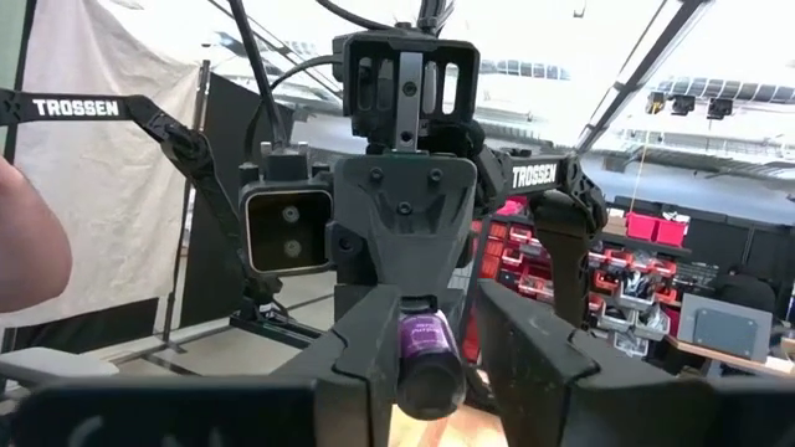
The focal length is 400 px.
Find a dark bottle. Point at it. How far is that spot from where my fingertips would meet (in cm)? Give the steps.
Where the fingertips would meet: pixel (438, 293), depth ≈ 10.9 cm
Dark bottle: pixel (431, 380), depth ≈ 10.1 cm
Ahead = object depth - fingertip depth = 10.1 - 10.9 = -0.8 cm
Right of the fingertips ≈ -0.2 cm
Down from the fingertips ≈ 2.1 cm
Straight-line distance = sqrt(ahead^2 + right^2 + down^2) = sqrt((-0.8)^2 + (-0.2)^2 + 2.1^2) = 2.3 cm
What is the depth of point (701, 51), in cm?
309.6
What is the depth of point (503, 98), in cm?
430.9
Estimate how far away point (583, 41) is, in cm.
313.3
